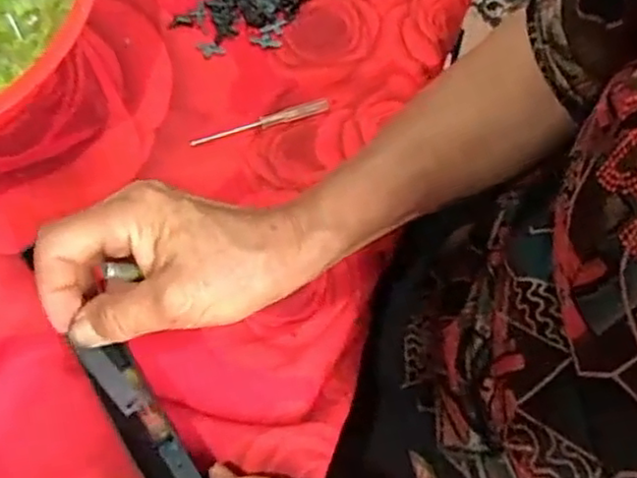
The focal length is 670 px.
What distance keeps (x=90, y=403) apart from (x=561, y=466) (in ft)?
0.73

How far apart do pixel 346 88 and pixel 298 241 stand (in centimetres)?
17.8

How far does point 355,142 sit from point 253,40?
0.10 m

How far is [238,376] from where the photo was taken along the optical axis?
0.34 m

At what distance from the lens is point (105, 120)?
40.5cm

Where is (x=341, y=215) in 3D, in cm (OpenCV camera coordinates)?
(1.0, -1.1, 30.6)

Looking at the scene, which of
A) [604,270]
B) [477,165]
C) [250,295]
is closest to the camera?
[604,270]

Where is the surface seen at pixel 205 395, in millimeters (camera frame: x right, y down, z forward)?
(-57, 79, 337)

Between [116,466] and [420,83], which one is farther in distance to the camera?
[420,83]

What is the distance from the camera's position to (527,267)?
0.35 meters

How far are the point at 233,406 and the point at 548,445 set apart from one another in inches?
5.87

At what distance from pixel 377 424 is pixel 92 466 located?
0.21 m

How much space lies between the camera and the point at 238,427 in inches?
13.09

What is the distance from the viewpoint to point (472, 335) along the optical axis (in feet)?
1.17

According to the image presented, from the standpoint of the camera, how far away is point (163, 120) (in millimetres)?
413

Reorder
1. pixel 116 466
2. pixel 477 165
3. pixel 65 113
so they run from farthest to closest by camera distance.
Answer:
1. pixel 65 113
2. pixel 477 165
3. pixel 116 466

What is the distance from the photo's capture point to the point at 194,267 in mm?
275

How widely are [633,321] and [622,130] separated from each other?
6.8cm

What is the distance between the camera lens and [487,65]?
0.36m

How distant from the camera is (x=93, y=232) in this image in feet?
0.89

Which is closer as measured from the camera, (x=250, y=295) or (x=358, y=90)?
(x=250, y=295)

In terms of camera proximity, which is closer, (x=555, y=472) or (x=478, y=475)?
(x=555, y=472)

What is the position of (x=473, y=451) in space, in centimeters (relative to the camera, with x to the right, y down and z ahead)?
(7.8, 10.7, 34.0)
